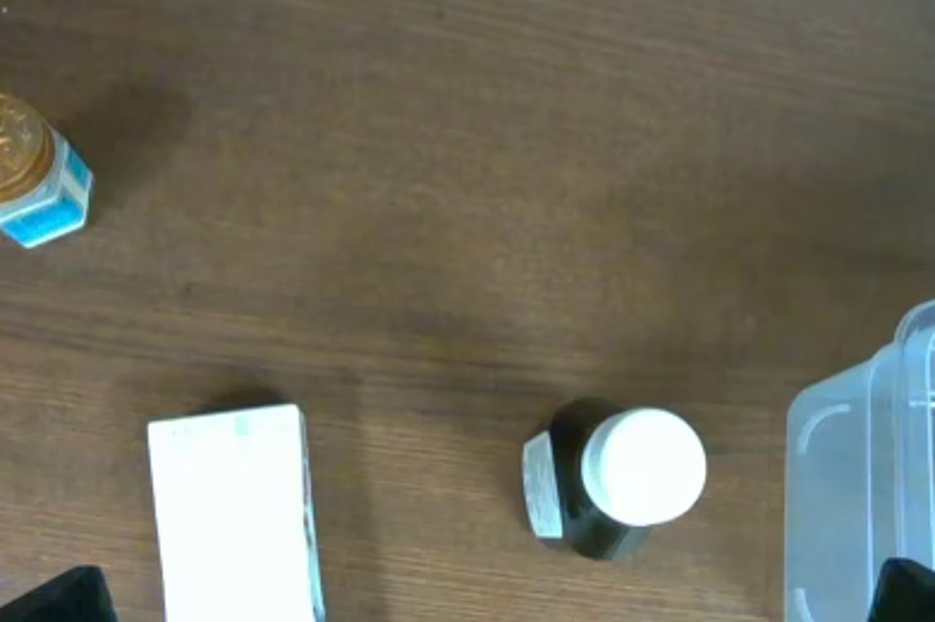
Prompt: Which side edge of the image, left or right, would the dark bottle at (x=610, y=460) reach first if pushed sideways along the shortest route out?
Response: right

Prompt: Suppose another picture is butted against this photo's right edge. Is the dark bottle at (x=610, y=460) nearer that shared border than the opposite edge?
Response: yes

